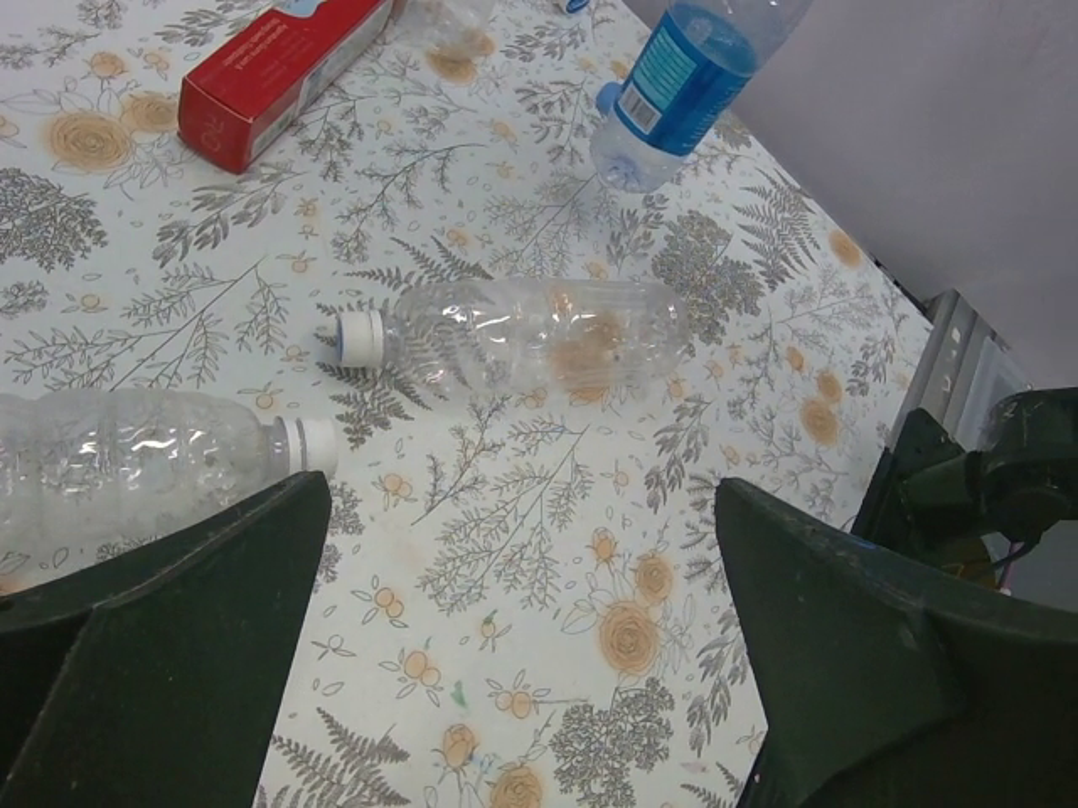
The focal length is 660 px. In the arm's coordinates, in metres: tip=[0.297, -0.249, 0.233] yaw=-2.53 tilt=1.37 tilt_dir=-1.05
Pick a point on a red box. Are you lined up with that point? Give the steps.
Red box: pixel (256, 83)
Spot straight below the gripper: (336, 626)
Offset right in the picture ≈ -0.094 m
Offset up in the picture ≈ 0.274 m
Picture right, in the arm's axes = (cos(yaw), sin(yaw)) = (cos(-2.53), sin(-2.53)) = (-0.819, -0.574)
Picture up, in the arm's axes = (-sin(yaw), cos(yaw)) = (0.574, -0.819)
Move = offset right × picture right + offset up × picture up = -0.094 × (-0.819, -0.574) + 0.274 × (0.574, -0.819) = (0.234, -0.170) m
Target = tip + move = (0.297, -0.249) + (0.234, -0.170) = (0.531, -0.419) m
Distance to move = √(0.234² + (-0.170)²) = 0.289 m
Lined up (within 0.02 m)? 0.289 ≥ 0.02, so no
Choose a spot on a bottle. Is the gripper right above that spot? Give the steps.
Bottle: pixel (709, 46)
Spot straight below the gripper: (336, 626)
Offset right in the picture ≈ 0.133 m
Offset up in the picture ≈ 0.303 m
Picture right, in the arm's axes = (cos(yaw), sin(yaw)) = (cos(-2.53), sin(-2.53)) = (-0.819, -0.574)
Picture up, in the arm's axes = (-sin(yaw), cos(yaw)) = (0.574, -0.819)
Move = offset right × picture right + offset up × picture up = 0.133 × (-0.819, -0.574) + 0.303 × (0.574, -0.819) = (0.065, -0.324) m
Target = tip + move = (0.297, -0.249) + (0.065, -0.324) = (0.362, -0.573) m
Distance to move = √(0.065² + (-0.324)²) = 0.330 m
Lined up (within 0.02 m)? 0.330 ≥ 0.02, so no
